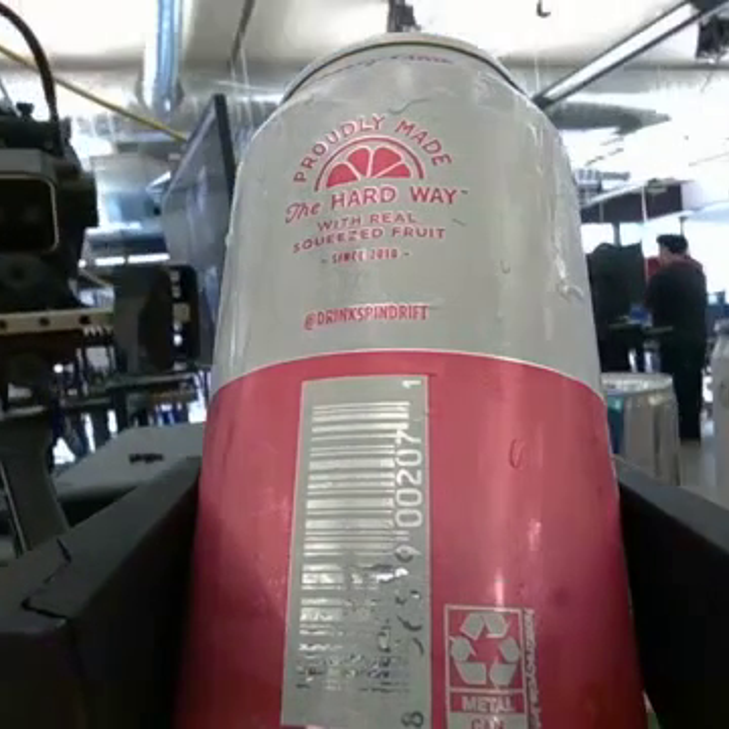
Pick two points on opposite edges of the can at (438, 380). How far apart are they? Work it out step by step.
Physical size ≈ 5.7 cm
Opposite edges: (211, 380), (600, 380)
Apparent size = 600 − 211 = 389 px
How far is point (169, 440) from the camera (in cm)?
119.2
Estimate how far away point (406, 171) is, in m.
0.095
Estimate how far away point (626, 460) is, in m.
0.241
